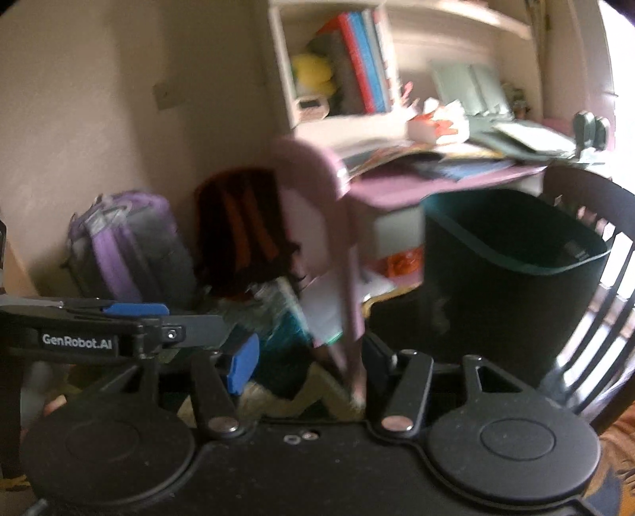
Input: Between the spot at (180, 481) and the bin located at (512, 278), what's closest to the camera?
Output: the spot at (180, 481)
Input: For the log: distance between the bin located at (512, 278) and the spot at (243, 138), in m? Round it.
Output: about 0.80 m
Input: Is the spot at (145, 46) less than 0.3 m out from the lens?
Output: no
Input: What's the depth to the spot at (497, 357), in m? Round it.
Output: about 0.27 m
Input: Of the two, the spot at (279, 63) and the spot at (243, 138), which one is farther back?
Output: the spot at (243, 138)
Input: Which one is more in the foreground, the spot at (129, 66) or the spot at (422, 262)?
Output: the spot at (422, 262)
